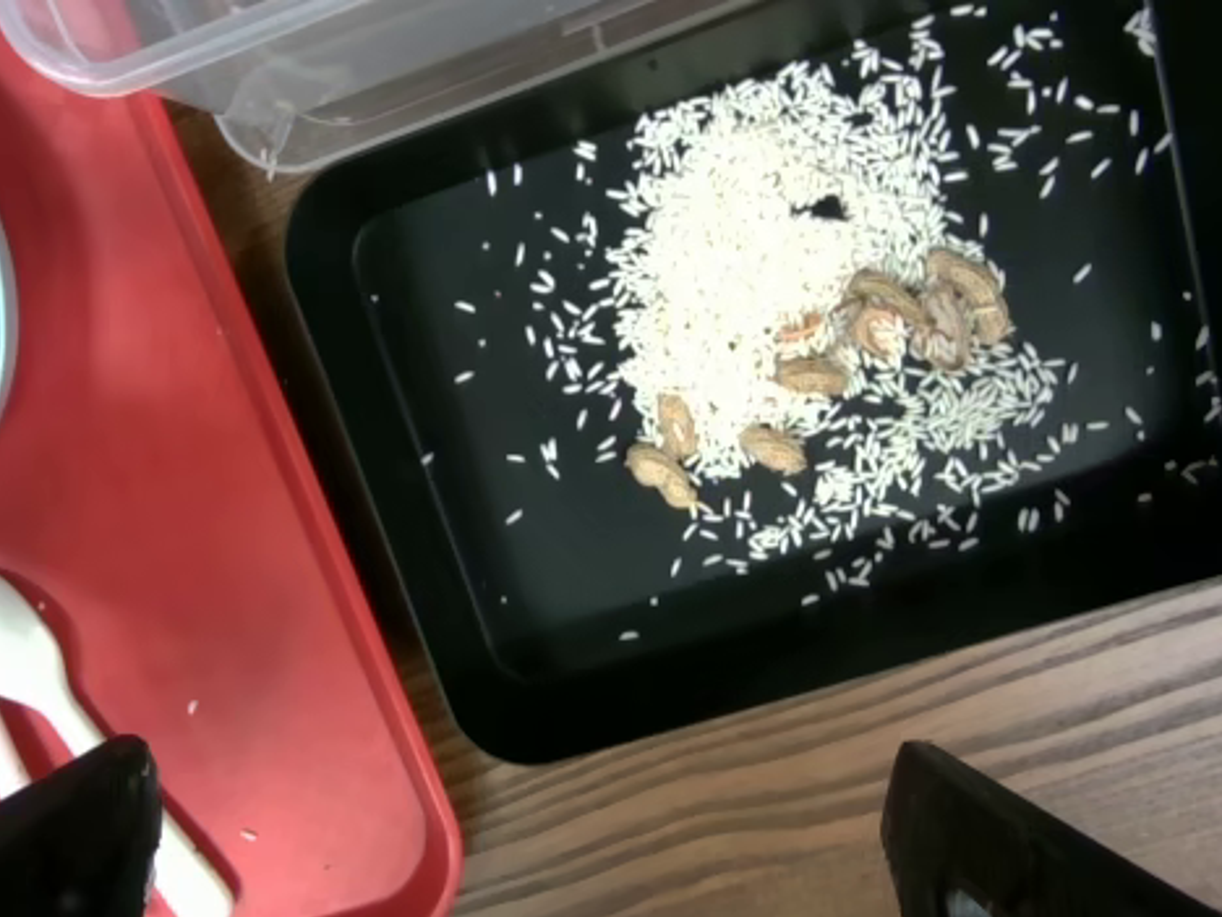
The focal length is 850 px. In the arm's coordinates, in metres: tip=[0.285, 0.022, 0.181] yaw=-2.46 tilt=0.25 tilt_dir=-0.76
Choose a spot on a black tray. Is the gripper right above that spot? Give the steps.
Black tray: pixel (1210, 236)
Going straight down, the gripper lands at: (541, 472)
Offset right in the picture ≈ 0.198 m
Offset up in the picture ≈ 0.075 m
Picture right, in the arm's axes = (cos(yaw), sin(yaw)) = (cos(-2.46), sin(-2.46)) = (-0.777, -0.630)
Picture up, in the arm's axes = (-sin(yaw), cos(yaw)) = (0.630, -0.777)
Move = offset right × picture right + offset up × picture up = 0.198 × (-0.777, -0.630) + 0.075 × (0.630, -0.777) = (-0.107, -0.183) m
Target = tip + move = (0.285, 0.022) + (-0.107, -0.183) = (0.178, -0.161) m
Length of the move = √((-0.107)² + (-0.183)²) = 0.212 m
Lined up (within 0.02 m)? 0.212 ≥ 0.02, so no
